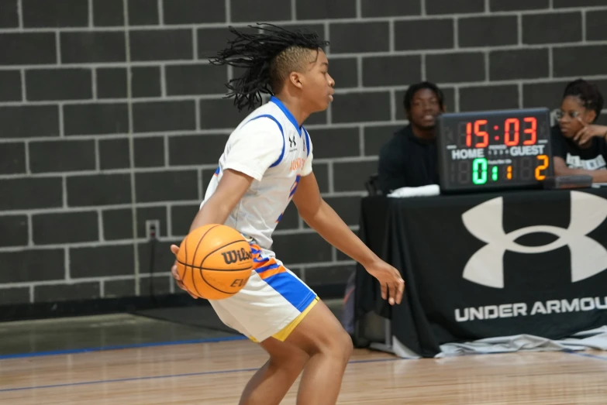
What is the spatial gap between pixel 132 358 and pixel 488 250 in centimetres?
242

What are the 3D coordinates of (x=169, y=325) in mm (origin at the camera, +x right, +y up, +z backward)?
(-1063, -977, -14717)

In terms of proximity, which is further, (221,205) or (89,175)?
(89,175)

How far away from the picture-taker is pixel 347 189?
16.6 meters

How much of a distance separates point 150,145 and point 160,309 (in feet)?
4.81

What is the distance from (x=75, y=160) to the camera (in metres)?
15.8

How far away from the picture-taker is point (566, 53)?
55.7ft

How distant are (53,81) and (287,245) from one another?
2.53 meters

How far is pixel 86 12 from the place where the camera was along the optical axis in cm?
1575

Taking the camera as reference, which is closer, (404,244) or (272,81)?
(272,81)

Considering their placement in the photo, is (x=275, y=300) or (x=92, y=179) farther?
(x=92, y=179)

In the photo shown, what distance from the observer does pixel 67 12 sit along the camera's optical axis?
15.7 metres

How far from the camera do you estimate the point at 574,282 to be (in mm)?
11507

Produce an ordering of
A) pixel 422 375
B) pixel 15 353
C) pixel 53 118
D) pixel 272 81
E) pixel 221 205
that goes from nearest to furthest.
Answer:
pixel 221 205 < pixel 272 81 < pixel 422 375 < pixel 15 353 < pixel 53 118

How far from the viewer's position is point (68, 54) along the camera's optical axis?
15739 mm

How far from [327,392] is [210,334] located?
7512mm

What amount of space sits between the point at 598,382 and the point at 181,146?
727 centimetres

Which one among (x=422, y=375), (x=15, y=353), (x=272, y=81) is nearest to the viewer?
(x=272, y=81)

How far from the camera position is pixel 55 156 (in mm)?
15770

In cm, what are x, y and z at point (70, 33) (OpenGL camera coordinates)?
(-198, 143, -1572)

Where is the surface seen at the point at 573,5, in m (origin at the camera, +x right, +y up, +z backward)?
(2.46, 1.80, -16.93)

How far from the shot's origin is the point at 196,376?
10561 millimetres

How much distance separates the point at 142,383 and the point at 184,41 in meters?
6.23
